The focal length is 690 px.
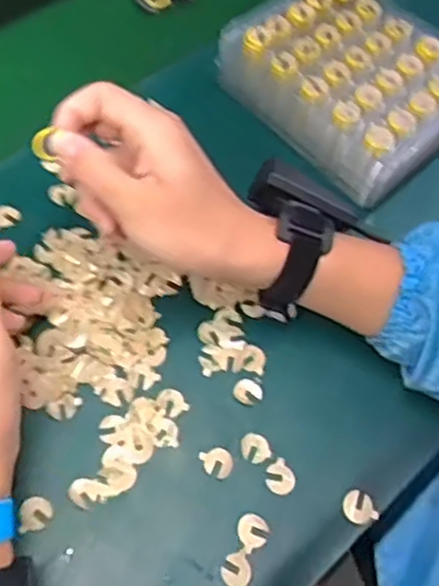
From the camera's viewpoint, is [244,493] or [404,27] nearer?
[244,493]

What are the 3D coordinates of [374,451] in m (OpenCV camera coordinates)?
(0.095, 0.096, 0.456)

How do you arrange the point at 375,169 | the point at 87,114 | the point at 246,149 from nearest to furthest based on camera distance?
the point at 87,114 < the point at 375,169 < the point at 246,149

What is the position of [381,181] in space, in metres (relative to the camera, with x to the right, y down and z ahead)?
(0.119, -0.082, 0.510)

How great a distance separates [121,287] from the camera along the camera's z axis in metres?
0.490

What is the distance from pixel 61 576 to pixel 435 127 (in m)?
0.387

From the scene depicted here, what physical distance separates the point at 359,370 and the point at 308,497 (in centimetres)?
8.5

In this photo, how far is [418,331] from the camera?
0.435 metres

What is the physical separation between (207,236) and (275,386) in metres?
0.125

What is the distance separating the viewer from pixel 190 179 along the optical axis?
15.45 inches

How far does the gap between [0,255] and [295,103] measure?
244 mm

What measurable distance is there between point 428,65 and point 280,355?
25.4 centimetres

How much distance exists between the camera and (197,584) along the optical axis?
16.60 inches

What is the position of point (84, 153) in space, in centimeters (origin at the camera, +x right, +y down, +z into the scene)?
(-7.8, -8.1, 39.2)

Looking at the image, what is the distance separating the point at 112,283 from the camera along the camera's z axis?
0.491 metres

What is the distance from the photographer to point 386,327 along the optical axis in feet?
1.445

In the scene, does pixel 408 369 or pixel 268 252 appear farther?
pixel 408 369

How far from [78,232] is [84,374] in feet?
0.345

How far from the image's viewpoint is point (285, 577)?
42.8 cm

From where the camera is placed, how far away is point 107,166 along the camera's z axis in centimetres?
39.2

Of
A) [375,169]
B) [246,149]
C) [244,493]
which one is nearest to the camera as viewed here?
[244,493]

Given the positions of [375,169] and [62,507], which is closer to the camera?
[62,507]

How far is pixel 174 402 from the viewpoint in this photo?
18.08 inches
